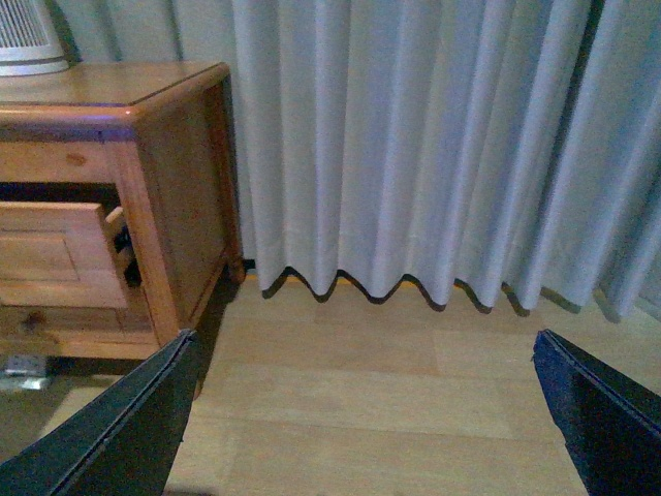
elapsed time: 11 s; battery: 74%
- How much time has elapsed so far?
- 11 seconds.
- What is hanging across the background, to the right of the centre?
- It's a long, pleated, light grey-blue curtain.
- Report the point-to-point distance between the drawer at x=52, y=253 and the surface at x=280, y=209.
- 18.0 inches
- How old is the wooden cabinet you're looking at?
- I can't tell its age from this photo.
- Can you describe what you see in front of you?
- I see a wooden cabinet on the left, with one of its drawers pulled partly open and a pale ridged object on top. Long light grey-blue curtains hang behind it, above a light brown floor. Two dark gripper fingers reach in from the lower corners.
